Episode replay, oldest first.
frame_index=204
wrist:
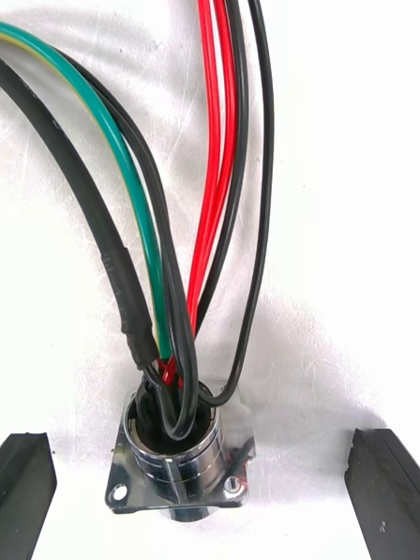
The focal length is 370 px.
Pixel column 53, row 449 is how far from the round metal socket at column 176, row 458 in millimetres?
61 mm.
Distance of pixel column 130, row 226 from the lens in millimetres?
95 mm.
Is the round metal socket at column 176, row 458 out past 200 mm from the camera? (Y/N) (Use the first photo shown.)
N.
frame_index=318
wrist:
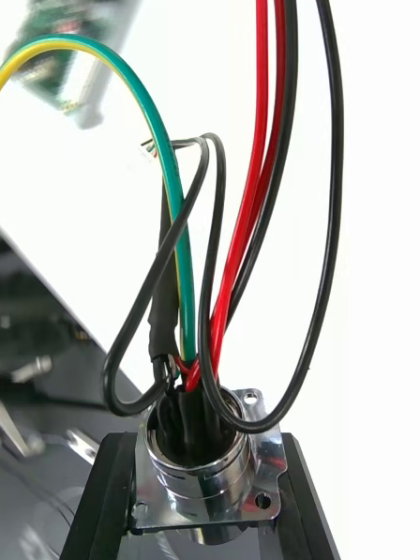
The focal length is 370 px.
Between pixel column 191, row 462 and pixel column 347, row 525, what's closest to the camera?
Pixel column 191, row 462.
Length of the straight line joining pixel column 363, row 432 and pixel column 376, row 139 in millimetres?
278 mm.
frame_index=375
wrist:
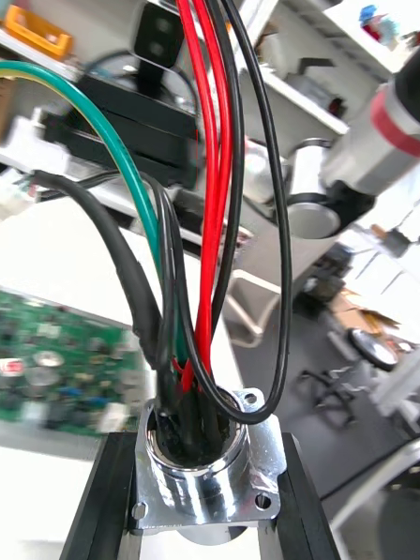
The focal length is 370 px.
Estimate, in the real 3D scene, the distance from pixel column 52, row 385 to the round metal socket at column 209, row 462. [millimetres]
240 mm.
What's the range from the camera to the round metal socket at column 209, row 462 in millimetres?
93 mm.
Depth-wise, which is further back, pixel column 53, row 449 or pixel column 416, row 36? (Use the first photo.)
Pixel column 53, row 449.
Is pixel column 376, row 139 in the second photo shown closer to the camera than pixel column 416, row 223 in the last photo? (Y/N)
Y.
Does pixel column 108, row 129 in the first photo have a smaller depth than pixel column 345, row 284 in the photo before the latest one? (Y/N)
Y.
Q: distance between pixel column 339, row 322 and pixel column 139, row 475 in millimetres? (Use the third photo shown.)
3258 mm.
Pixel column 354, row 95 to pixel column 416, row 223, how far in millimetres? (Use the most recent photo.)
1153 mm.
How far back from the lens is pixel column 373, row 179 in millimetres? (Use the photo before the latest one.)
347 mm.
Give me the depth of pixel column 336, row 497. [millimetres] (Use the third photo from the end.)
102 mm.
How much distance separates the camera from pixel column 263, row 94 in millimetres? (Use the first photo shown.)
79 mm.
